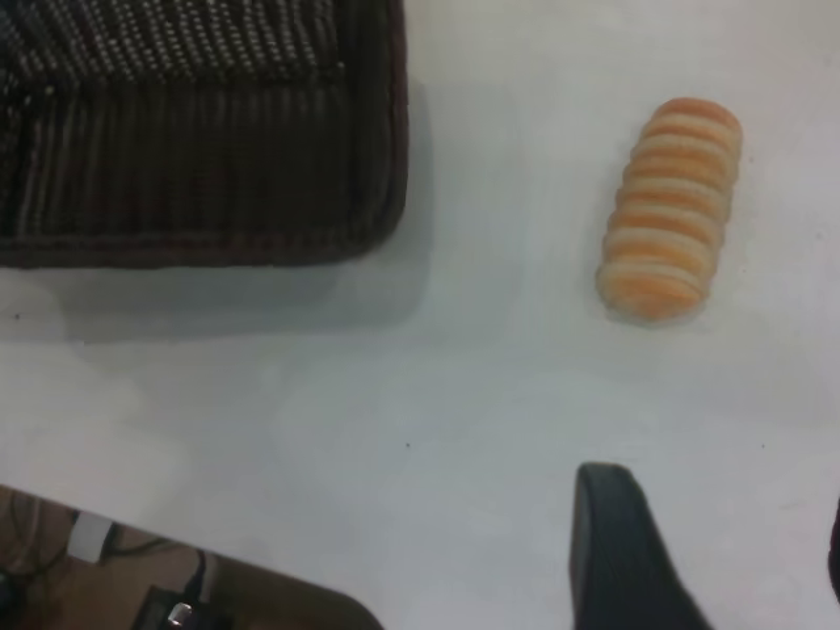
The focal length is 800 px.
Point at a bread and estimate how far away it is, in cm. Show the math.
Position in the image: (670, 206)
Edge pixels: (616, 196), (726, 225)
Apparent size = sqrt((726 - 616)^2 + (225 - 196)^2) = 114 px
Actual size ≈ 6.4 cm
Depth = focal length * actual size / apparent size = 800 * 6.4 / 114 = 44.9 cm
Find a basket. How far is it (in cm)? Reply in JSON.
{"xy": [197, 156], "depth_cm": 53.7}
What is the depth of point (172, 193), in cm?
52.8
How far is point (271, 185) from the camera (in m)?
0.523
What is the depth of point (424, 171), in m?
0.531
